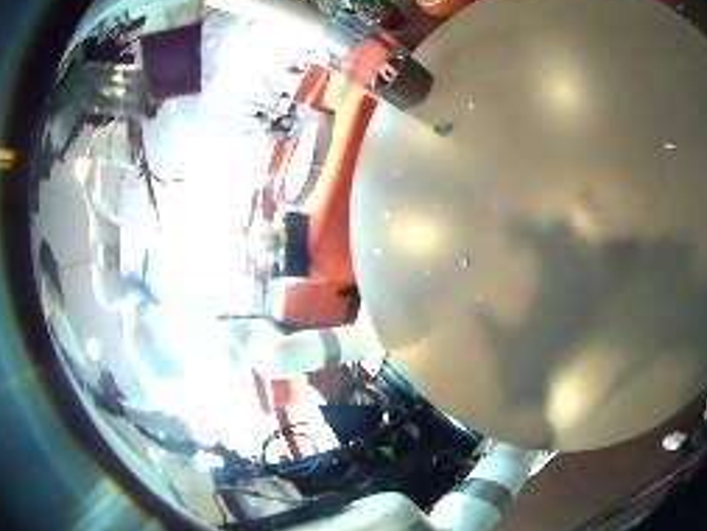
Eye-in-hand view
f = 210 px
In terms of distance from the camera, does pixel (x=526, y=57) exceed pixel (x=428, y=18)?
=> No.
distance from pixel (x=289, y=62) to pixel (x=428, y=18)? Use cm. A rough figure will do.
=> Around 393 centimeters.
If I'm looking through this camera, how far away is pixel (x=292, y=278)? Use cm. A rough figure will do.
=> Around 116 centimeters.
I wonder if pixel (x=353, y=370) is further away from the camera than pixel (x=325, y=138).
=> No.
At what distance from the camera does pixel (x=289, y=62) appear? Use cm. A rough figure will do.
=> Around 343 centimeters.
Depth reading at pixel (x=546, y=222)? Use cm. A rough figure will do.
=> Around 18 centimeters.
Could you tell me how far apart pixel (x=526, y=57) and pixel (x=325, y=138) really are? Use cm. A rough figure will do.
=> Around 287 centimeters.
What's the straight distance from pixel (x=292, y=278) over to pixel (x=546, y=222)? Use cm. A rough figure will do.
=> Around 114 centimeters.
